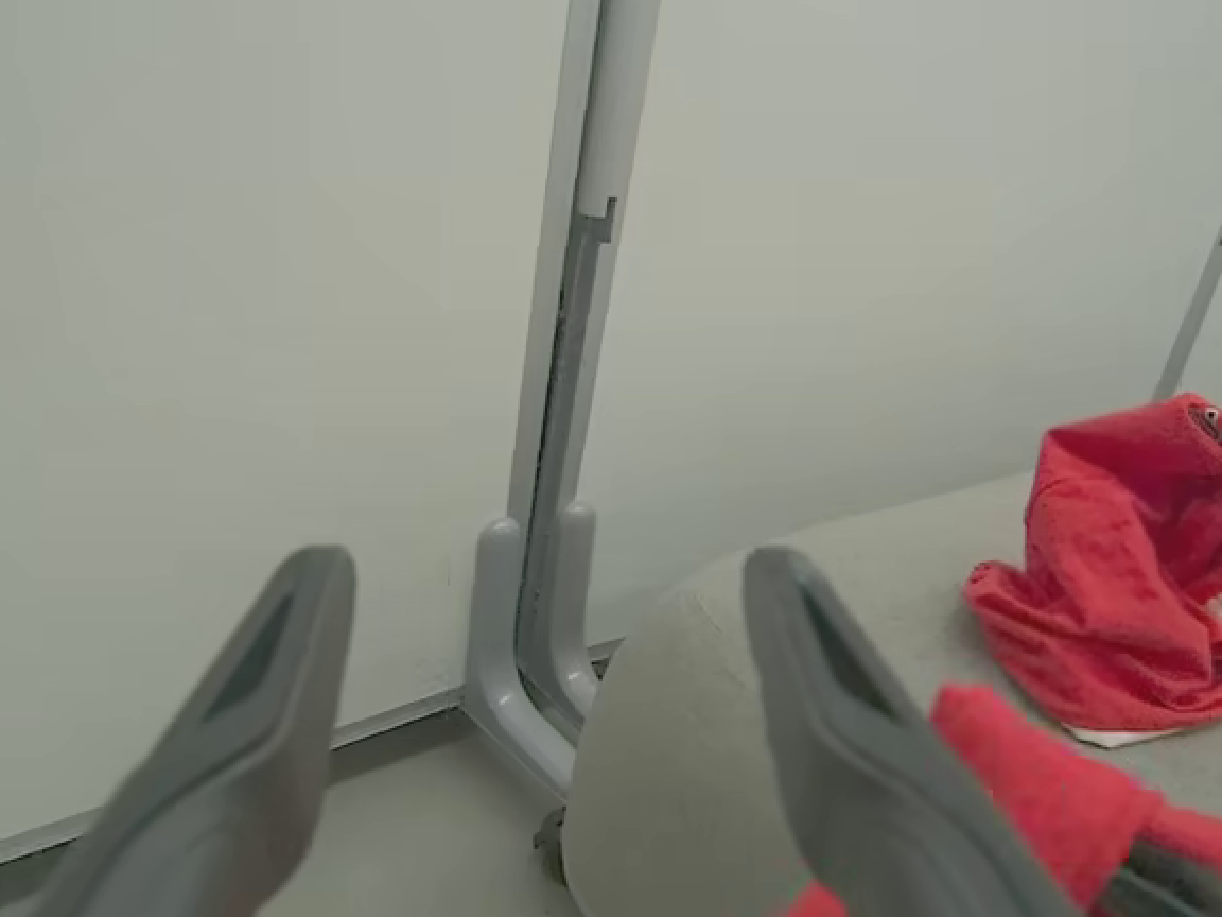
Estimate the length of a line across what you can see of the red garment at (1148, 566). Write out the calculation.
Actual span: about 14.9 cm
Endpoints: (1110, 413), (1188, 724)
Span in the image = sqrt((1188 - 1110)^2 + (724 - 413)^2) = 321 px
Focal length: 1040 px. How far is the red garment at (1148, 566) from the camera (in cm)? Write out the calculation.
Distance = focal length * actual span / span in the image = 1040 * 14.9 / 321 = 48.3 cm
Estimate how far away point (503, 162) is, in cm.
69.7
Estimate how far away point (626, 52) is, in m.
0.716
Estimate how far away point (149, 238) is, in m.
0.579
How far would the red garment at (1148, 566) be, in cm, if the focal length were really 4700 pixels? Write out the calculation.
Distance = focal length * actual span / span in the image = 4700 * 14.9 / 321 = 218.2 cm
